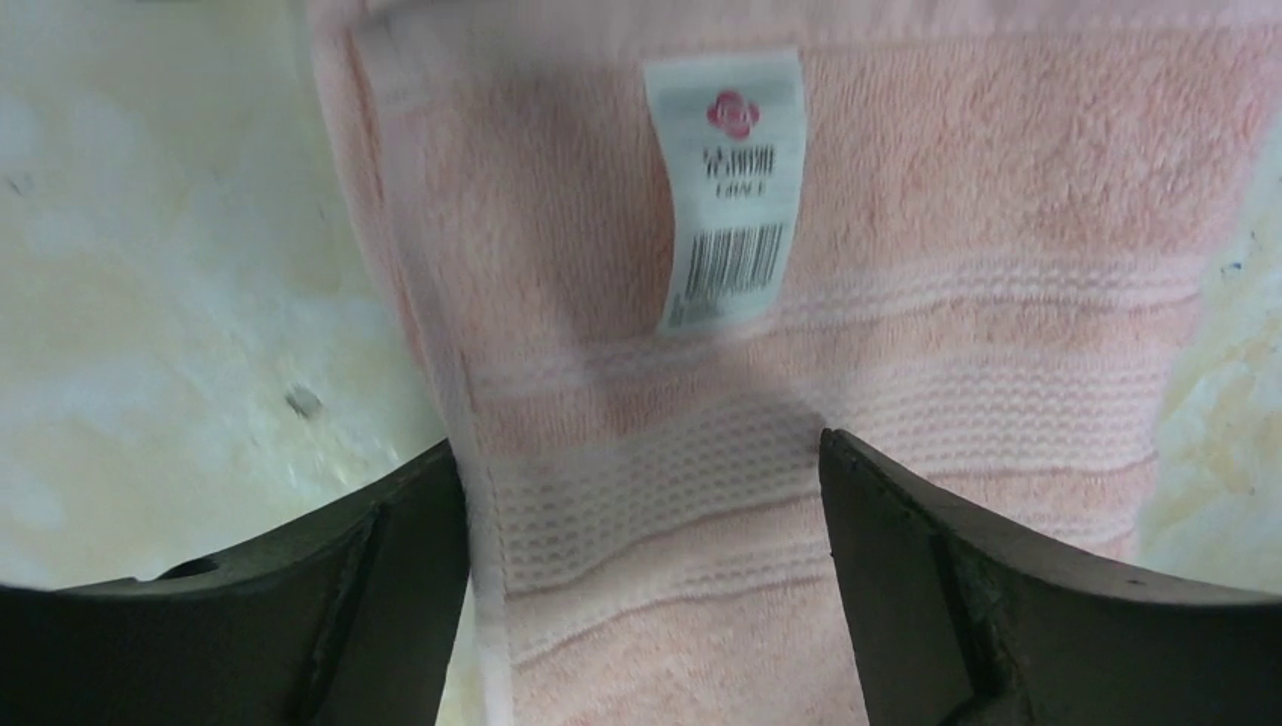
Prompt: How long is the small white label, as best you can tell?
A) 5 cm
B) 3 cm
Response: A

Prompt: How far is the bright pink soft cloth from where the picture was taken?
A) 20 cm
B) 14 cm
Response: B

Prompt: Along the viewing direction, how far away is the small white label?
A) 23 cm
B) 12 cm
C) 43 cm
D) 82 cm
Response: B

